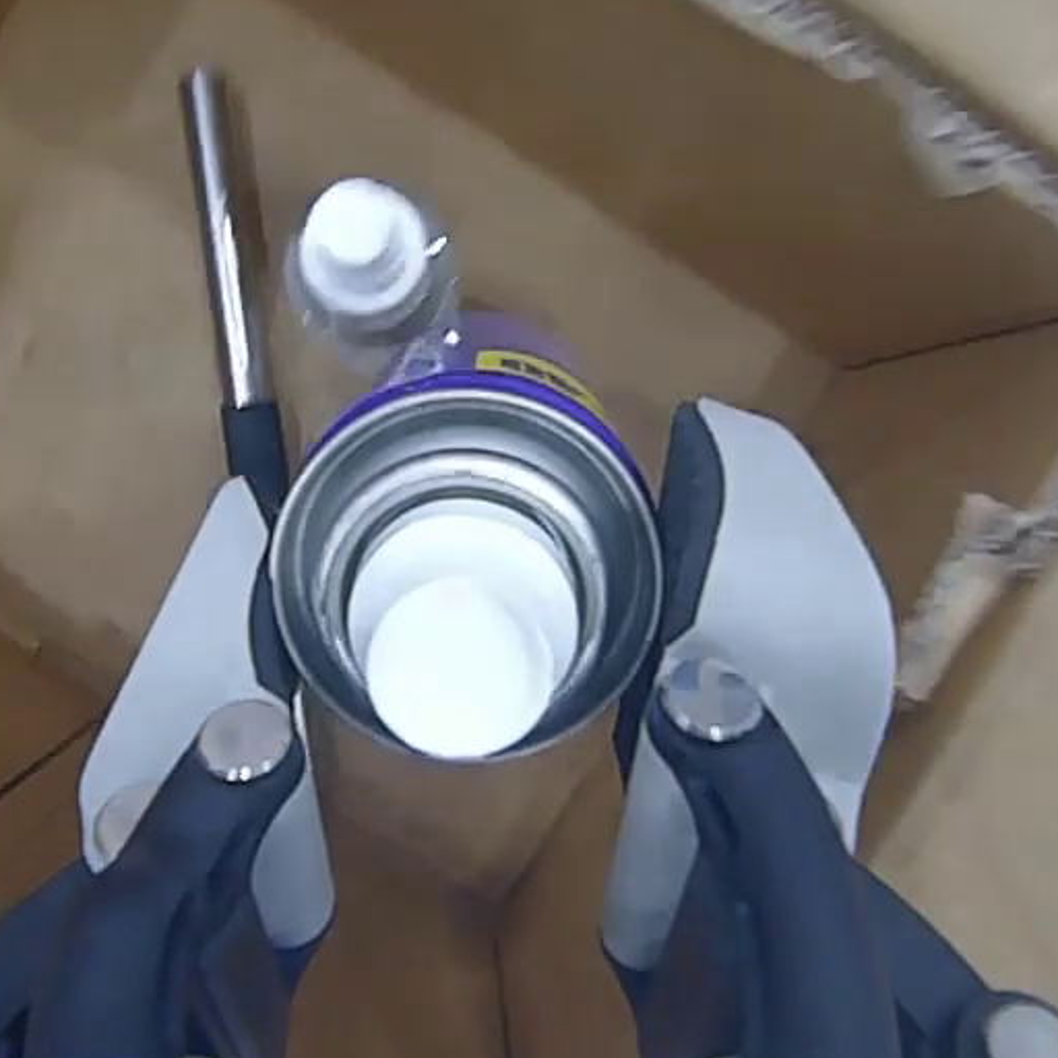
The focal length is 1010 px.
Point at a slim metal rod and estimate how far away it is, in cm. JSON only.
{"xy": [230, 211], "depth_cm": 30.5}
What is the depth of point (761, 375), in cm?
32.3
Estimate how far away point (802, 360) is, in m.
0.324
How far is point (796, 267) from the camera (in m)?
0.266
